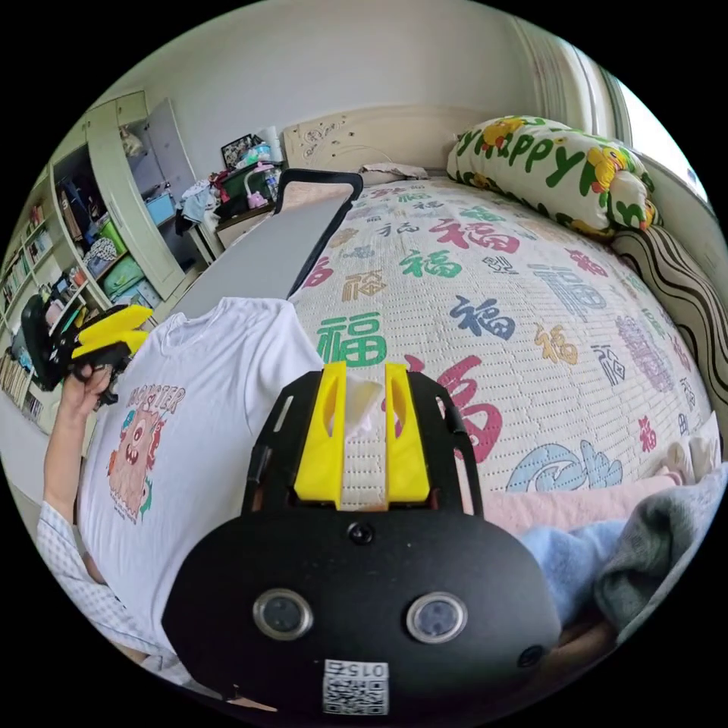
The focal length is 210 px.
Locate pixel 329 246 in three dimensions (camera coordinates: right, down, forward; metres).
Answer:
(-0.092, -0.316, 0.502)

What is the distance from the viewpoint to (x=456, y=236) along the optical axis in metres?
0.426

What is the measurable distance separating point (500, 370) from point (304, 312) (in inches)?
11.98

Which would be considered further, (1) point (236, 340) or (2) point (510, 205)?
(2) point (510, 205)

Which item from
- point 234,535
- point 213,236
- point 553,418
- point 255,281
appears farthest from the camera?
point 213,236

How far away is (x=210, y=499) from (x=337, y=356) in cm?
22.7

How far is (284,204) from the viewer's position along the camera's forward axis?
40.90 inches

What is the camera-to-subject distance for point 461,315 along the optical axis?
27.3 cm

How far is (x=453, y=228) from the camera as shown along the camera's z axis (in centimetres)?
46.3

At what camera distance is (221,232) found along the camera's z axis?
1.308m

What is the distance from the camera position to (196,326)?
363 millimetres

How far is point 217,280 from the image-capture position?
0.521 metres

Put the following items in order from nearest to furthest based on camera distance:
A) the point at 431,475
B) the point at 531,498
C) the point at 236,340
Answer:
the point at 431,475
the point at 531,498
the point at 236,340

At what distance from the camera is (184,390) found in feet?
0.870

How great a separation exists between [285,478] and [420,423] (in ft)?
0.175

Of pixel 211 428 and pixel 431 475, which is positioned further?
pixel 211 428

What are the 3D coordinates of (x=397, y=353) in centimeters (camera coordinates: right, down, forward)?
(4.0, -1.9, 25.8)

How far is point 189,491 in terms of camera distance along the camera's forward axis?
16.7cm

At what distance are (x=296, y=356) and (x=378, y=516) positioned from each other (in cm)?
25.3

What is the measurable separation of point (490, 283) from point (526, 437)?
25.4 centimetres

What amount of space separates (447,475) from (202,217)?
7.210 feet

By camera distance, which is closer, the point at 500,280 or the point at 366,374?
the point at 366,374
